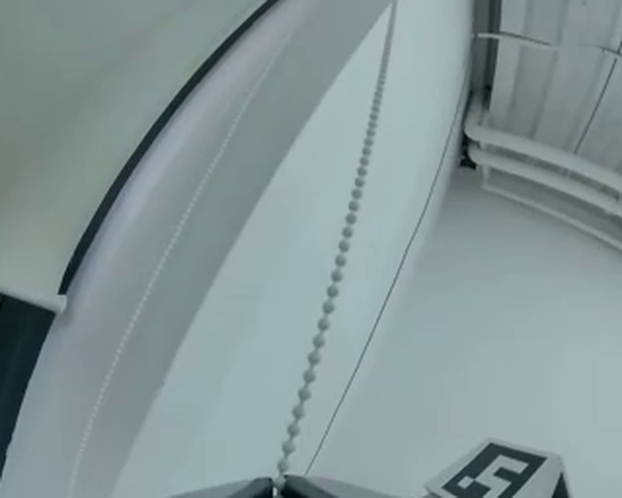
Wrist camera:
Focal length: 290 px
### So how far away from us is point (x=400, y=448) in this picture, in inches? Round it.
Around 52 in.

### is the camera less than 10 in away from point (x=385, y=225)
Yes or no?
No.

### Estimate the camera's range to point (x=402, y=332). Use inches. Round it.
Around 64 in.

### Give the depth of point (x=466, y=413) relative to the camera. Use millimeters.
Around 1337 mm.

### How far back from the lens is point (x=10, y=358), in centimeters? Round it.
Around 25 cm.

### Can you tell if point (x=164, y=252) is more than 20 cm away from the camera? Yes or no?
Yes.

